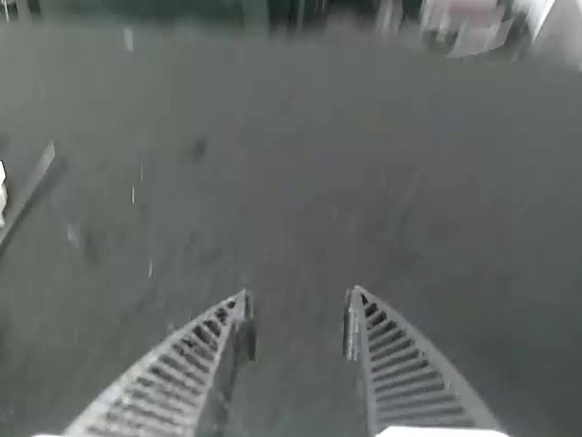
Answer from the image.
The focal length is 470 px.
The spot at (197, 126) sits 357 mm from the camera.
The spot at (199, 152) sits 344 mm from the camera.
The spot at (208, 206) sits 319 mm from the camera.
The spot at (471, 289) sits 282 mm from the camera.
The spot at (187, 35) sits 414 mm from the camera.
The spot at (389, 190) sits 321 mm from the camera.
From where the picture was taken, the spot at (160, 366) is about 96 mm away.
